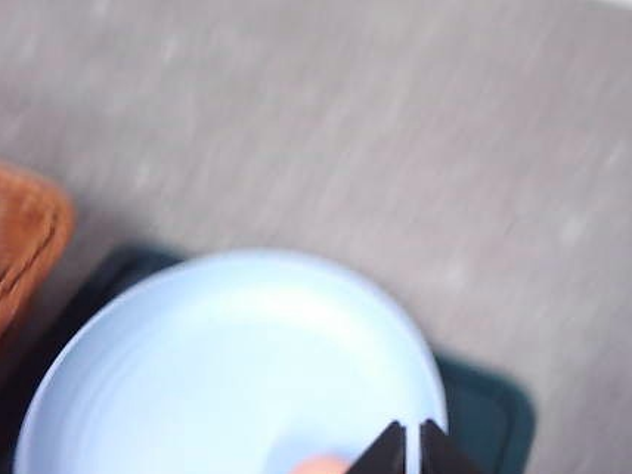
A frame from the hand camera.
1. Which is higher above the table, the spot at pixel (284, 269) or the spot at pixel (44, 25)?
the spot at pixel (284, 269)
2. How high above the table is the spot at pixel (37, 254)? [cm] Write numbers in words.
six centimetres
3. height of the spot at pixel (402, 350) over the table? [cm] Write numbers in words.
three centimetres
